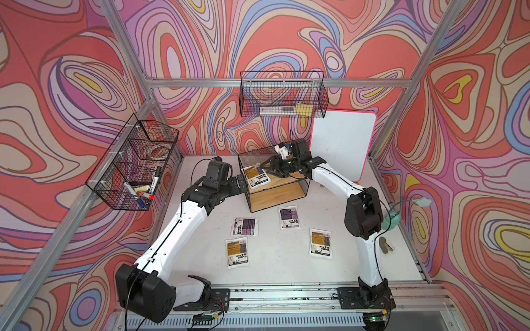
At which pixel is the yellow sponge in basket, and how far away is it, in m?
(308, 109), 0.926 m
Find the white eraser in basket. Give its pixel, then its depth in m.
(282, 110), 0.844 m
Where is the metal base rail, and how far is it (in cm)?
(253, 306), 74.0 cm
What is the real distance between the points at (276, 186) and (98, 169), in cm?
64.1
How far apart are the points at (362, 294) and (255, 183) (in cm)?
55.3
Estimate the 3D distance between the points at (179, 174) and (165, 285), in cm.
82.7
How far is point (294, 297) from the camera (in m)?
0.767
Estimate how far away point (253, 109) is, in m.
1.044
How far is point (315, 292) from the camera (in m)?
0.782
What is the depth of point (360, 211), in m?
0.554
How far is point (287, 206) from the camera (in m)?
1.004
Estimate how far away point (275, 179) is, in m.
0.902
